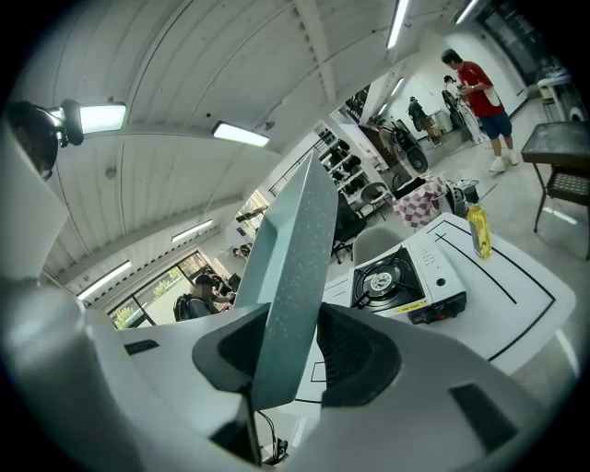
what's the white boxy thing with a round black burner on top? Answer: a portable gas stove
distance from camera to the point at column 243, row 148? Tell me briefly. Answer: 2.38m.
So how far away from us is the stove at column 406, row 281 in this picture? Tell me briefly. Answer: It's about 0.31m away.
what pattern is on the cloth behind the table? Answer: pinkish and white checks
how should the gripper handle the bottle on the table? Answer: Grip it gently around the body and keep it upright so it doesn't spill.
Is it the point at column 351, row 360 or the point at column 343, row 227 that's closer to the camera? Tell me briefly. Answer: The point at column 351, row 360 is closer to the camera.
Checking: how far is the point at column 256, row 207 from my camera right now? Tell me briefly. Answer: Roughly 4.65m from the viewpoint.
